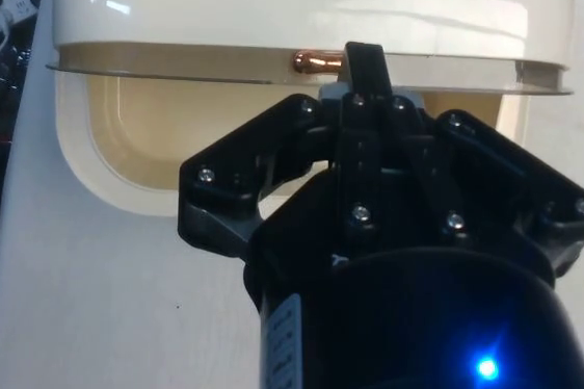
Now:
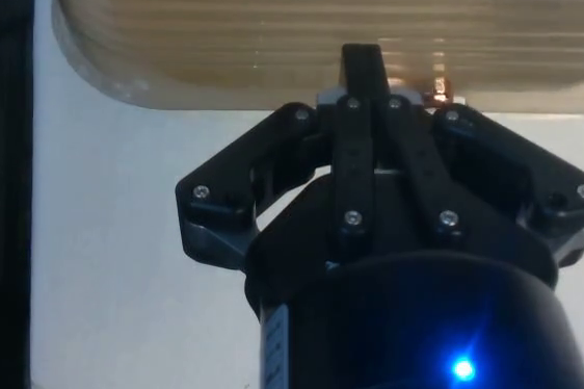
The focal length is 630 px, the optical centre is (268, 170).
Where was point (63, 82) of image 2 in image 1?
[30, 206]
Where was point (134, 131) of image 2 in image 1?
[89, 250]
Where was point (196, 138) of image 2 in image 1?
[144, 256]
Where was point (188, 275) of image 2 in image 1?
out of view
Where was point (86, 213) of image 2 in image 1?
[35, 328]
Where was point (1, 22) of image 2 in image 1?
out of view
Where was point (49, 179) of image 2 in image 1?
[4, 295]
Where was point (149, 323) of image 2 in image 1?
out of view
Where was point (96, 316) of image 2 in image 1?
out of view
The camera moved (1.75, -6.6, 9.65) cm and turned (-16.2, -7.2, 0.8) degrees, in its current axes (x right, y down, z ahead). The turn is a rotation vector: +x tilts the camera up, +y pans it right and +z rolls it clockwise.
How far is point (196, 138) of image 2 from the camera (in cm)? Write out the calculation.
In image 1: (144, 256)
Lens distortion: small
Without the rotation = (144, 256) rotated by (16.2, 7.2, -0.8) degrees = (225, 78)
Shift in y = 78 - 138 = -60 px
Pixels from centre = 78 - 170 = -92 px
Depth = (focal length * move down - pixels from centre * move ahead) / shift = (630 * (-6.6) - (-92) * 9.65) / (-60) = (-4158 - (-887.8)) / (-60) = -3270.2 / (-60) = 54.5 cm
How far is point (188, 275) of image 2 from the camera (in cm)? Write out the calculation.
In image 1: out of view, so can't triangulate
Estimated depth ~ 59.2 cm
